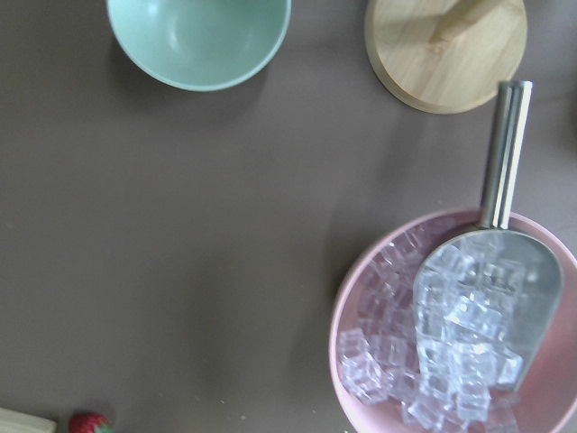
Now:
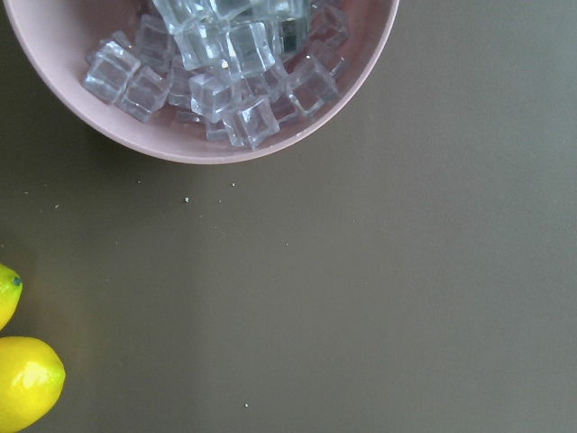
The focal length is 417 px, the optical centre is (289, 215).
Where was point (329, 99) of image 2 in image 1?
out of view
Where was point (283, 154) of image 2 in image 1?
hidden
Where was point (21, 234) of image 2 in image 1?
out of view
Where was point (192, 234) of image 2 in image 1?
out of view
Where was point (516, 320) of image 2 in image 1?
out of view
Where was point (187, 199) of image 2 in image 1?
out of view
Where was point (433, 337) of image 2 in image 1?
out of view
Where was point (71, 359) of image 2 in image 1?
out of view
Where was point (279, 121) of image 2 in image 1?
out of view
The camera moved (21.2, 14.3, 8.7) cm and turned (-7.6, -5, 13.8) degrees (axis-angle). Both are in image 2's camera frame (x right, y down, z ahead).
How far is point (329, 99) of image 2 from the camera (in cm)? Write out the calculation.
Same point in image 1: out of view, so can't triangulate
Depth ≈ 23.4 cm
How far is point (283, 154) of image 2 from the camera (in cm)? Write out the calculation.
Same point in image 1: hidden, so can't triangulate
Depth ≈ 31.4 cm
